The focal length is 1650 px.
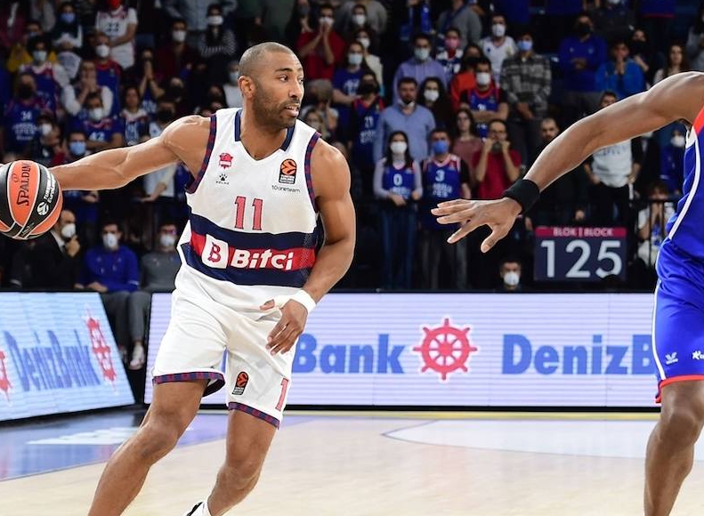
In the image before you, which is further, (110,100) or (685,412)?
(110,100)

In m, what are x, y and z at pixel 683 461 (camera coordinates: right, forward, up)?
(1.23, 6.11, -0.75)

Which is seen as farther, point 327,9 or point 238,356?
point 327,9

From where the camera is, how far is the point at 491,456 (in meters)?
12.9

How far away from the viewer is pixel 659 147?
1948cm

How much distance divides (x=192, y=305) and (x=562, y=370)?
1101 cm

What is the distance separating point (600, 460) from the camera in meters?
12.7

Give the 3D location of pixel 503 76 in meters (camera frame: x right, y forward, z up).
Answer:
(1.84, 20.24, 2.22)

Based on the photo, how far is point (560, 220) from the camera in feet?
61.9

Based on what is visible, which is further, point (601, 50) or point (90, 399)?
point (601, 50)

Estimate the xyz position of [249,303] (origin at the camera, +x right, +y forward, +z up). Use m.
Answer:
(-0.41, 6.68, -0.19)

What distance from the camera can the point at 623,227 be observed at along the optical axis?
59.2ft

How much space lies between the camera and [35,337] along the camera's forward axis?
636 inches

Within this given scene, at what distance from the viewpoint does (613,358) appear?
17198mm

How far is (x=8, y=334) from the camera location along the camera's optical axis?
15668mm

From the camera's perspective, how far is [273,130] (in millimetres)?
6777

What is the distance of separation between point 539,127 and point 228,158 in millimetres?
13093

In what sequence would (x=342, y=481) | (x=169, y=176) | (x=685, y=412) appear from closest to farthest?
(x=685, y=412), (x=342, y=481), (x=169, y=176)

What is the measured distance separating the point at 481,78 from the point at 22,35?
6.59 meters

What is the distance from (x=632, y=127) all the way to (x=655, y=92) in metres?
0.18

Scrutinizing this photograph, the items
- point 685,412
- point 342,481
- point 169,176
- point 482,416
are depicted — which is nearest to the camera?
point 685,412

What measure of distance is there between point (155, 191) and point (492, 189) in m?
4.03

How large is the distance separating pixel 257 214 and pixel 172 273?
12653 millimetres
